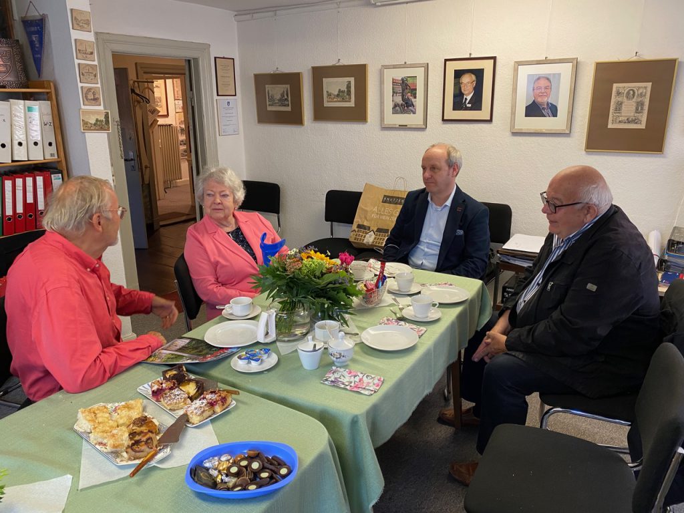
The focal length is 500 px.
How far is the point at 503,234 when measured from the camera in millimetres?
3555

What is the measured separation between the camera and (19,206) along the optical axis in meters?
3.02

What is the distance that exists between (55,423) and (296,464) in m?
0.66

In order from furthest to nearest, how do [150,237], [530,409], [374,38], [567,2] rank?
[150,237] > [374,38] > [567,2] > [530,409]

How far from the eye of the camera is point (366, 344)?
1665 mm

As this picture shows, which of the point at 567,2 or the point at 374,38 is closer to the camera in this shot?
the point at 567,2

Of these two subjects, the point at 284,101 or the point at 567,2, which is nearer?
the point at 567,2

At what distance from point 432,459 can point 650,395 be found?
42.1 inches

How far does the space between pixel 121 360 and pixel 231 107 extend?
3.63 meters

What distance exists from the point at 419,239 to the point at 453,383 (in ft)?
3.06

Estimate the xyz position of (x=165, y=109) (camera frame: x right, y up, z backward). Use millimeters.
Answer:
(-3268, 2734, -9328)

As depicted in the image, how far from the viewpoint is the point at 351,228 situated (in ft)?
14.7

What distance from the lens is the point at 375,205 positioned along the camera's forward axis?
13.1 feet

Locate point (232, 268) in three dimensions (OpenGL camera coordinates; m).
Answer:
(-0.54, -0.06, -2.47)

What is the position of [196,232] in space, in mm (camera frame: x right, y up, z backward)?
(-710, 116, -2455)

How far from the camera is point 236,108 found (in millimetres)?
4766

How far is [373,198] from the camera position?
13.2ft

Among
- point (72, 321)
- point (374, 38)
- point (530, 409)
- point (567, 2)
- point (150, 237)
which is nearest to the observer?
point (72, 321)

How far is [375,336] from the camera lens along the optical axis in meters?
1.73

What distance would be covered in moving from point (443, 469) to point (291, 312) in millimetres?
1049

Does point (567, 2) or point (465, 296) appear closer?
point (465, 296)

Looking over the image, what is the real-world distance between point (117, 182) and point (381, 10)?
7.89 ft

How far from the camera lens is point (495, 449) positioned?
5.07 feet
